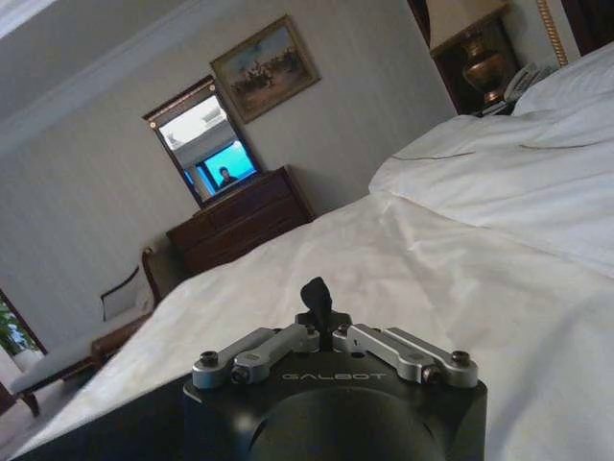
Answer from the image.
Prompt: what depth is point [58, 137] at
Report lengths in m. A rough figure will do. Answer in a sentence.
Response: Looking through the camera, point [58, 137] is about 3.55m away.

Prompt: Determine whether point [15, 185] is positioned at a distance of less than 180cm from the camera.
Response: no

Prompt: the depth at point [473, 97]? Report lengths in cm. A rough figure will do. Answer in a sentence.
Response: The depth of point [473, 97] is 306cm.

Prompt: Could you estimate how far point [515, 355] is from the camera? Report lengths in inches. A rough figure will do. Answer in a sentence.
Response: The depth of point [515, 355] is 13in.

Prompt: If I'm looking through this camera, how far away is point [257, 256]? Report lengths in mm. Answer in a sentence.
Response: The range from the camera to point [257, 256] is 1392mm.

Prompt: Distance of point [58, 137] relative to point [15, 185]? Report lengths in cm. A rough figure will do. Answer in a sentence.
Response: The distance of point [15, 185] from point [58, 137] is about 67cm.

